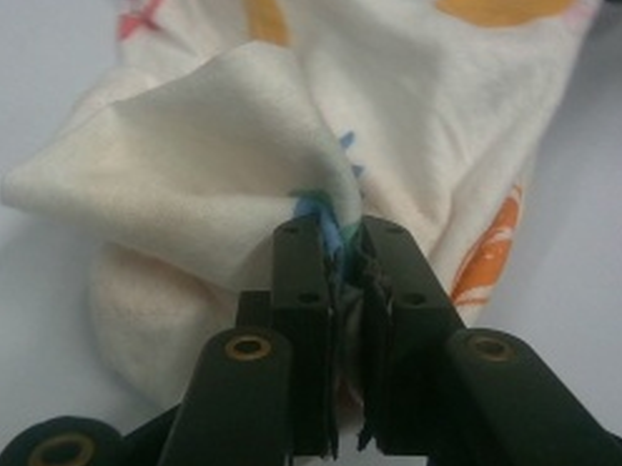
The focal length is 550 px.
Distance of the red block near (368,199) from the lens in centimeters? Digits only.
not in this picture
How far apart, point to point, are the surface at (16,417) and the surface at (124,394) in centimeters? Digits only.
2.9
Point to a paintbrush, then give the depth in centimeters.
not in this picture
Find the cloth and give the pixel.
(257,134)
